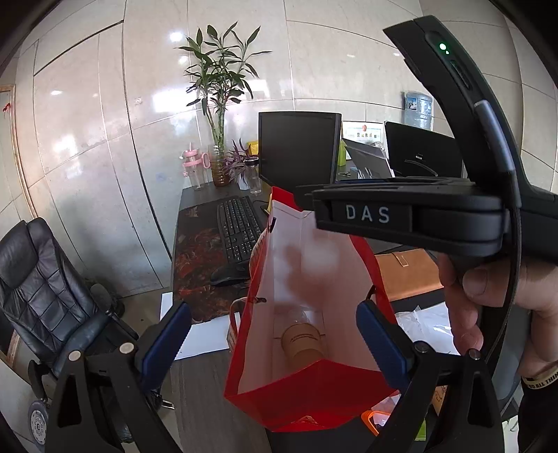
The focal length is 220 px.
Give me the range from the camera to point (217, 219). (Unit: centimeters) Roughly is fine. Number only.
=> 84
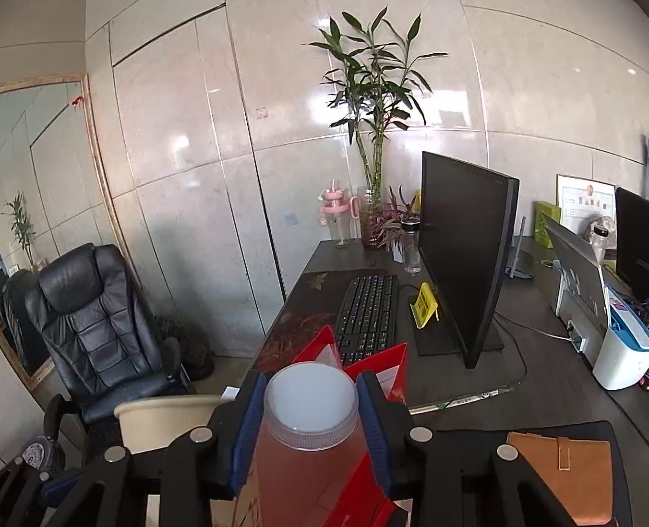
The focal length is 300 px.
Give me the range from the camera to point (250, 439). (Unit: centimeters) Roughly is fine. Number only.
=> 8
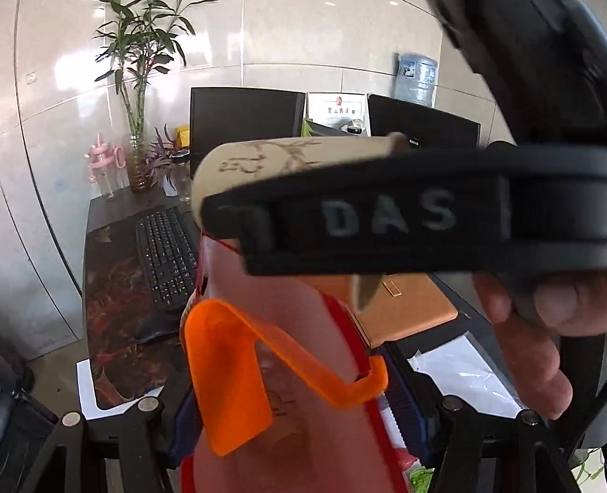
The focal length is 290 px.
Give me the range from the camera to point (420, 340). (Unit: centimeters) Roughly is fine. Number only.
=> 48
